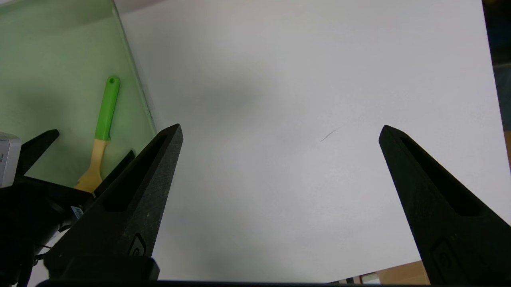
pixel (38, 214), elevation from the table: 9.4 cm
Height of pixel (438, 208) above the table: 24.1 cm
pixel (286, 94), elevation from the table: 0.0 cm
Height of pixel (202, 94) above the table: 0.0 cm
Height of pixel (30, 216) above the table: 10.1 cm
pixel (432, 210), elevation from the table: 23.8 cm
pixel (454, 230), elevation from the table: 24.8 cm
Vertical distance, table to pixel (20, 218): 10.7 cm
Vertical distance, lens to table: 31.6 cm
